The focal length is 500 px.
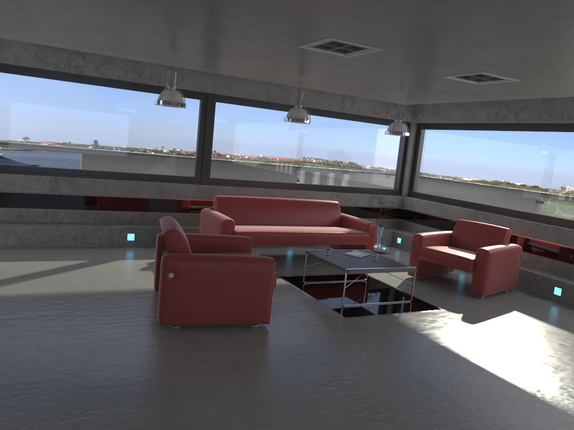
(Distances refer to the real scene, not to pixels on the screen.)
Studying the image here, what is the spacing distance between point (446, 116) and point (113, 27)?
6.45 meters

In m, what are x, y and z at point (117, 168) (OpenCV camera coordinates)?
(-2.62, -0.72, 7.68)

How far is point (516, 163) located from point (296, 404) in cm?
628

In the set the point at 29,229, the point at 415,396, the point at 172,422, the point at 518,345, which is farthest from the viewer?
the point at 29,229

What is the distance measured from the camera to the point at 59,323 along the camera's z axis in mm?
4322

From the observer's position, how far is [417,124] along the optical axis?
32.8 feet

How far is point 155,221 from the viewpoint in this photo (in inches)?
312

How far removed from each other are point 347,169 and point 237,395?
672 cm

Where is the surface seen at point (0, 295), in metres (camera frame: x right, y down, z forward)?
(-2.81, 0.79, 4.87)

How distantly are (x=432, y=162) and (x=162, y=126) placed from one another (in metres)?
5.15

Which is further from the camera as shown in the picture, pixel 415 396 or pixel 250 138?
pixel 250 138

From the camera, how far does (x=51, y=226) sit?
6.97 m

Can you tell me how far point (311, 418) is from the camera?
3203mm

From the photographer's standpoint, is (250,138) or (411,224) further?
(411,224)

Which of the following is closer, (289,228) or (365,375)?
(365,375)

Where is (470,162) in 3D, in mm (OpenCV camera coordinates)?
(3264, -935, 8864)

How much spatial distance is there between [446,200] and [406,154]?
136cm

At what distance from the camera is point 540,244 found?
739 centimetres

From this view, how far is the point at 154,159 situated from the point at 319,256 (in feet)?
11.1

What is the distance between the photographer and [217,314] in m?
4.53

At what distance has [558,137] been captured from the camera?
24.3ft

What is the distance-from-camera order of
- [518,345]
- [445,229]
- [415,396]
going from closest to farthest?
[415,396]
[518,345]
[445,229]

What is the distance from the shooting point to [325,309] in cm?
545
